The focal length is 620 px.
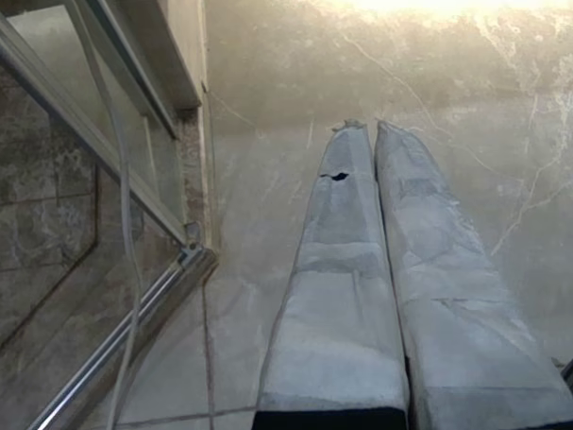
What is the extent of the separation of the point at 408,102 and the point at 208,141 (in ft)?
0.842

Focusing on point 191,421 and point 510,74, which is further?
point 510,74

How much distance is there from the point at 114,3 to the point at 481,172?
1.511ft

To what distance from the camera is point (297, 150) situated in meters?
0.751

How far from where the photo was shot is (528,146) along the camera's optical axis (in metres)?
0.735

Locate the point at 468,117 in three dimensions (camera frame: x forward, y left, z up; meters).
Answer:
(0.752, -0.228, 0.122)

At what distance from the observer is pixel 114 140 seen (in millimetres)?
441

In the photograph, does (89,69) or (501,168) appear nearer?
(89,69)

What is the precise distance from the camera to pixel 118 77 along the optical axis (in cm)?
51.8

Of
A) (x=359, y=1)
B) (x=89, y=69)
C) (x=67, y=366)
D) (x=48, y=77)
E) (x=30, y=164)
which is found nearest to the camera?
(x=48, y=77)

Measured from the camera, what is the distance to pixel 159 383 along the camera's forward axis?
0.657 metres

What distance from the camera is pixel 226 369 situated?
663mm

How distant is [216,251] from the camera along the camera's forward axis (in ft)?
2.289

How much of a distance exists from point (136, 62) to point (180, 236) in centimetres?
18.6

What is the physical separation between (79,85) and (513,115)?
1.796 feet

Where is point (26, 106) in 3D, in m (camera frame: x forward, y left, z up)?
(0.691, 0.294, 0.123)

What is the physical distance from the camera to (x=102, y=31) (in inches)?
19.16

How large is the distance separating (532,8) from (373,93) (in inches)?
10.03

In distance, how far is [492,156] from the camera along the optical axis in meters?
0.735

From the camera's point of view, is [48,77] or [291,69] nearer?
[48,77]

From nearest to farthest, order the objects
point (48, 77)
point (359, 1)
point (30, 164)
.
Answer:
point (48, 77), point (30, 164), point (359, 1)

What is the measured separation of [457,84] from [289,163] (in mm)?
241

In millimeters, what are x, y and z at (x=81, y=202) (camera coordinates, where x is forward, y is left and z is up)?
(706, 235, 14)
